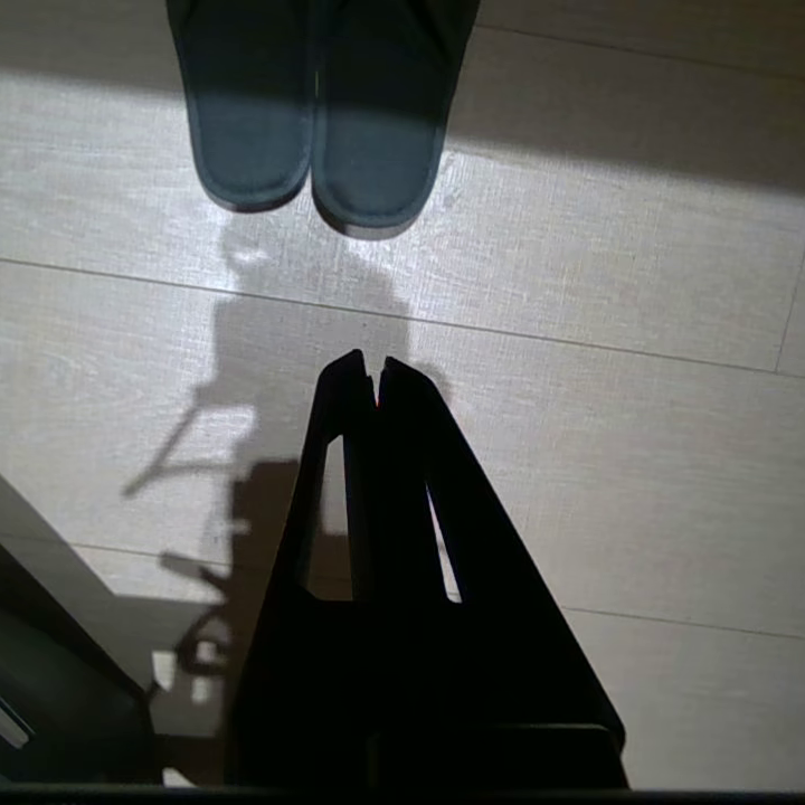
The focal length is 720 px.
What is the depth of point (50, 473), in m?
0.511
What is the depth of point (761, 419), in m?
0.513
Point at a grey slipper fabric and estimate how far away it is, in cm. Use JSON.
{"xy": [243, 37], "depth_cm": 44.7}
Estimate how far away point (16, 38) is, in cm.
46.0
